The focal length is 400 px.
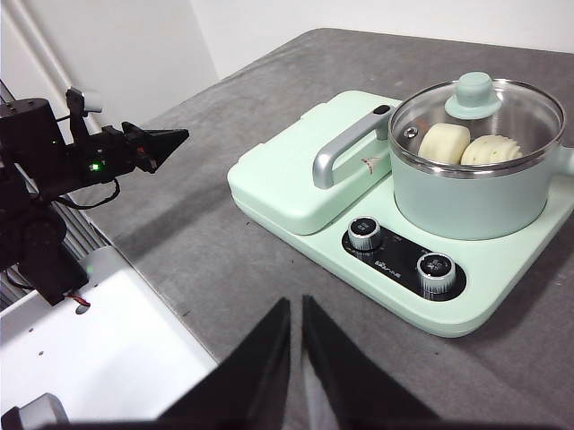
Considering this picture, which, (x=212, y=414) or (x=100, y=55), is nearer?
(x=212, y=414)

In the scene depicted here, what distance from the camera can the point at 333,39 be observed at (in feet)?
3.35

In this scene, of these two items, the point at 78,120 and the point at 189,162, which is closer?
the point at 78,120

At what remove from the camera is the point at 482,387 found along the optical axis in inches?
13.75

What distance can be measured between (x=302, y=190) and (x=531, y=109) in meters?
0.24

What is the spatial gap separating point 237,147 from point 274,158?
0.24m

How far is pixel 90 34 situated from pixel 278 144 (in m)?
1.13

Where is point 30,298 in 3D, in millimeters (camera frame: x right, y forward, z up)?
(-367, 566, -119)

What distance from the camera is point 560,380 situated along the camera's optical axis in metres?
0.34

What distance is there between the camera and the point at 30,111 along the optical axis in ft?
1.37

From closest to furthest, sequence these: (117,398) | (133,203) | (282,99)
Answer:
(117,398) < (133,203) < (282,99)

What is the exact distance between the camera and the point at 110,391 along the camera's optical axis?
43.1cm

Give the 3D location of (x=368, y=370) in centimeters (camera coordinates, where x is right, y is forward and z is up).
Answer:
(1.5, 8.1, -3.1)

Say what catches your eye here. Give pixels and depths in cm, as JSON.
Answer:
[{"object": "green knob", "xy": [474, 97], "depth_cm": 36.6}, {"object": "mint-green cylindrical small steamer", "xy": [467, 193], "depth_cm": 36.3}, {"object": "ribbed shell-like bun", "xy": [492, 149], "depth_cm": 39.1}, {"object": "smooth loaf-shaped bun", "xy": [446, 141], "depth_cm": 41.9}]

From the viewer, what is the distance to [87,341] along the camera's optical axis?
0.49 meters

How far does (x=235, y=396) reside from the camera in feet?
0.24

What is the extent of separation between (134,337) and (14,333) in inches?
7.15

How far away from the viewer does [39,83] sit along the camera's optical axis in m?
1.32
